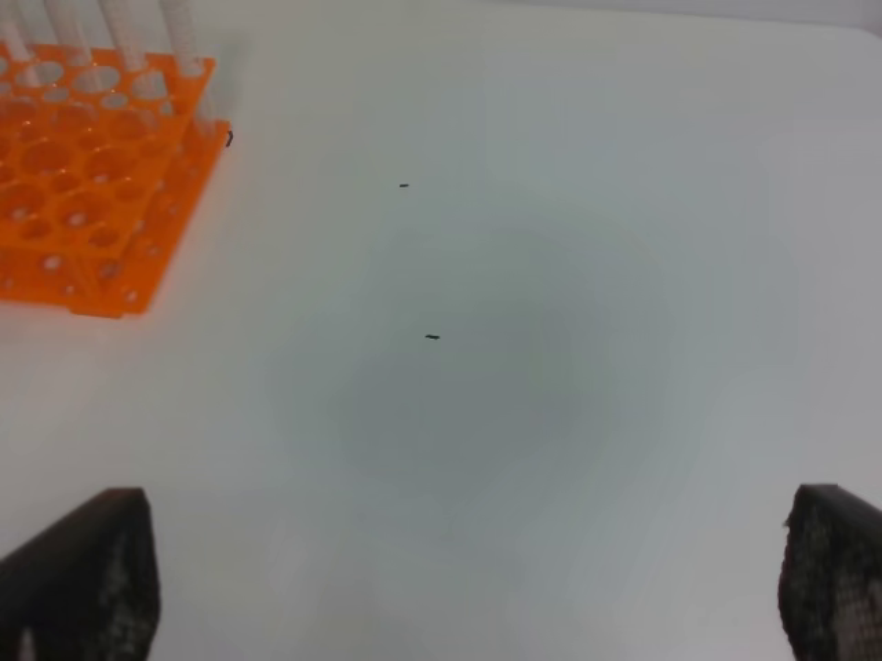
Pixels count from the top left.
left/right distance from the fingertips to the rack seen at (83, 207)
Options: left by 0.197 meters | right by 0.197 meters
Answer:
left by 0.197 meters
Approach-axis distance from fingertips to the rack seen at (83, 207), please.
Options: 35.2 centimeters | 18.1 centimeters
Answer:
35.2 centimeters
